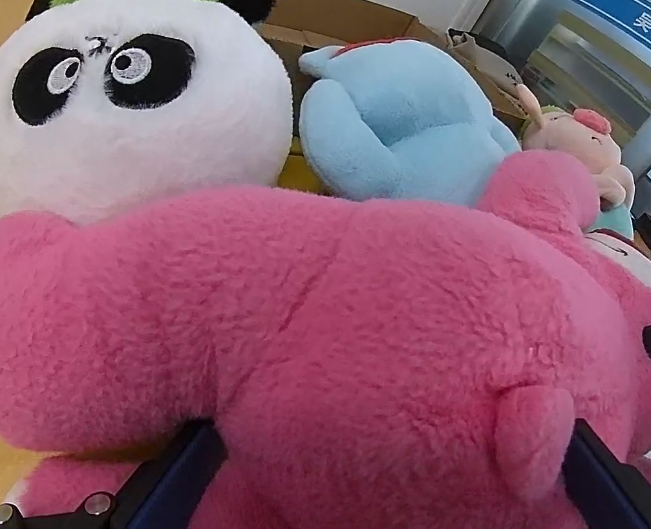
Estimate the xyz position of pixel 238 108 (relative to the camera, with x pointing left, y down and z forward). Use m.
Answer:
(0.035, -0.061, 0.145)

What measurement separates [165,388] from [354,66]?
0.659 ft

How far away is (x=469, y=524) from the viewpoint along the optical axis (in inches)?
3.09

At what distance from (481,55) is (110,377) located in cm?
96.9

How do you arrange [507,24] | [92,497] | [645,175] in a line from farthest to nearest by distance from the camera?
[507,24]
[645,175]
[92,497]

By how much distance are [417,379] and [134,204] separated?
0.112 m

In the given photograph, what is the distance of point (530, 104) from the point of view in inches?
11.16

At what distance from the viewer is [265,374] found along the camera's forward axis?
99 millimetres

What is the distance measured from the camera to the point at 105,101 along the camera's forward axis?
119 mm

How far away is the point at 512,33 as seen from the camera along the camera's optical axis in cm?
97.9

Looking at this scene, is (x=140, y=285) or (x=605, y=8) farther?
(x=605, y=8)

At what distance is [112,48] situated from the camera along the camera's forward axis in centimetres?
11.8

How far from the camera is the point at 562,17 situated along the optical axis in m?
0.793

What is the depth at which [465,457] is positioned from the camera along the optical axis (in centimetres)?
8.2

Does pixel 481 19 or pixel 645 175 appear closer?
pixel 645 175

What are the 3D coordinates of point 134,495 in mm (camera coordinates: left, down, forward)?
(46, 51, 73)

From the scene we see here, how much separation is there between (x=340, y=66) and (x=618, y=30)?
2.917 ft

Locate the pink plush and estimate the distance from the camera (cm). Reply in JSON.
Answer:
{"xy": [320, 346], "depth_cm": 9.7}
